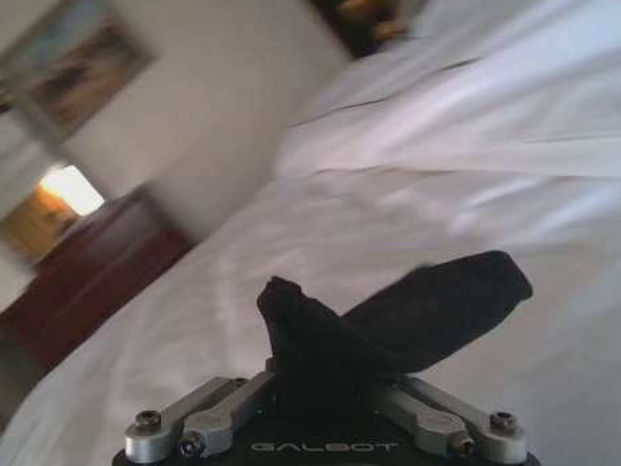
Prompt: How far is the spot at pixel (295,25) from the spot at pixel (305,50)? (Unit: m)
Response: 0.172m

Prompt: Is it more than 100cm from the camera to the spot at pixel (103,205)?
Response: yes

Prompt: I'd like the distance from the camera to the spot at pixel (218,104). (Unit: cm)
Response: 344.0cm

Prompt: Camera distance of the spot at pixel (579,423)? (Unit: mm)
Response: 272mm

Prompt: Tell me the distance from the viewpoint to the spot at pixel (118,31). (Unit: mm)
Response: 3231mm

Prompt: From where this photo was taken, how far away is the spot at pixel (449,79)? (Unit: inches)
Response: 24.9in

